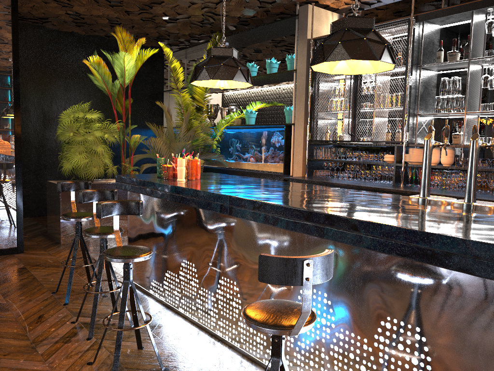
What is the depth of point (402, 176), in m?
5.27
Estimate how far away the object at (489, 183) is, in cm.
476.5
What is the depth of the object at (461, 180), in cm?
491.8
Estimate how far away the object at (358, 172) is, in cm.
587.5
